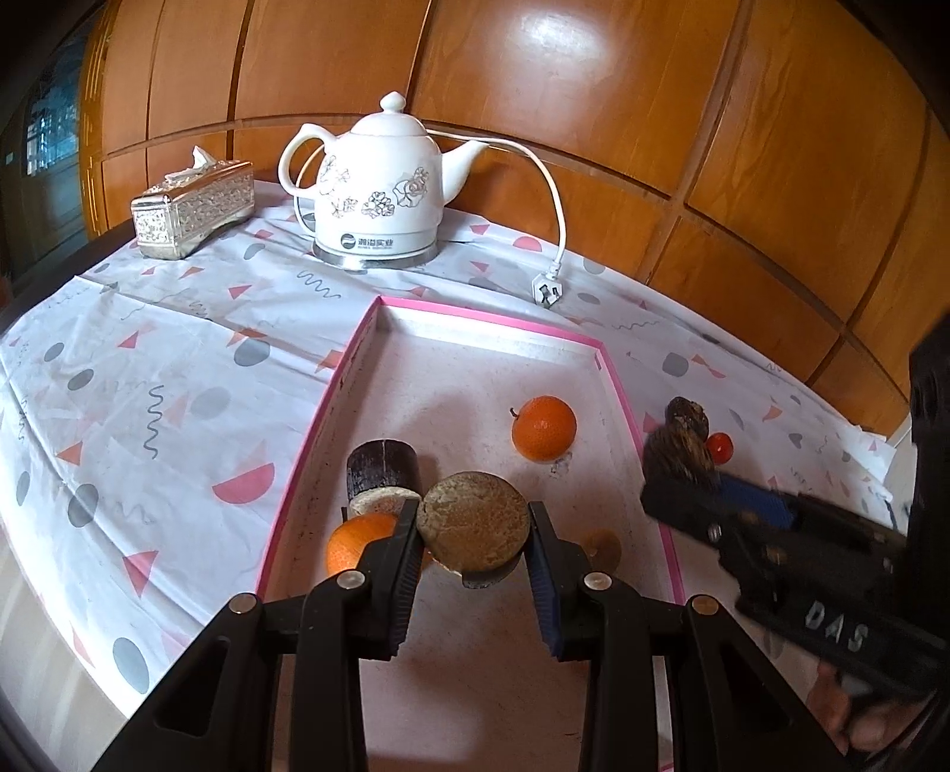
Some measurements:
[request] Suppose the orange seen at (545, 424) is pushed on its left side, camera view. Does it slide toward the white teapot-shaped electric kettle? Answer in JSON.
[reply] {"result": "no"}
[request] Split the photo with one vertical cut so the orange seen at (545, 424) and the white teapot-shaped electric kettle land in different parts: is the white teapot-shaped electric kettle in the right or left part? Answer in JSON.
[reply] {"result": "left"}
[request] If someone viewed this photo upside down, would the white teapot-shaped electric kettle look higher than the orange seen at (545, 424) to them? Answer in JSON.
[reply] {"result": "no"}
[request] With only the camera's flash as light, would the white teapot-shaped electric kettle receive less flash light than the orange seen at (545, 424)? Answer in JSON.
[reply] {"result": "yes"}
